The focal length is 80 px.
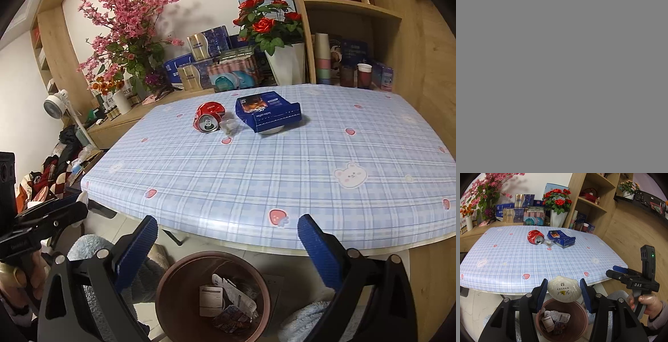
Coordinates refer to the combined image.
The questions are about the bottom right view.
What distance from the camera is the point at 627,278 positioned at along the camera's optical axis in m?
0.123

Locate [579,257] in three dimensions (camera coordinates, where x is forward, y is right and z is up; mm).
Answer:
(438, 90, 9)

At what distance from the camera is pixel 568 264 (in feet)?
1.219

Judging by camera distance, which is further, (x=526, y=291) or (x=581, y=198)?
(x=581, y=198)

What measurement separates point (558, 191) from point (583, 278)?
663 millimetres

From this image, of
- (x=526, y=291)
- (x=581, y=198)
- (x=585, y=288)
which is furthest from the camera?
(x=581, y=198)

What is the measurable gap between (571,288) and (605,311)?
0.206 feet

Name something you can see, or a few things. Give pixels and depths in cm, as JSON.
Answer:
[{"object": "bin", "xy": [582, 320], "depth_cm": 34.5}]

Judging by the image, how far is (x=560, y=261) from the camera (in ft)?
1.214

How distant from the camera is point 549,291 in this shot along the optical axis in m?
0.113

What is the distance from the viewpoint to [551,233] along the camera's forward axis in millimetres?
482

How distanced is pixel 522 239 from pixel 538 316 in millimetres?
422

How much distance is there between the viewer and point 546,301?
35.0cm

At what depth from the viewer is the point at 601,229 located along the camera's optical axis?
0.875 meters

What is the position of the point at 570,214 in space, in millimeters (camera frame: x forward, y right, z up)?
(681, 67, 429)

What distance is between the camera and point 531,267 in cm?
29.8

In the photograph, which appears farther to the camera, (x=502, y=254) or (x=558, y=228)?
(x=558, y=228)

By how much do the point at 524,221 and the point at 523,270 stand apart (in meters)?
0.543
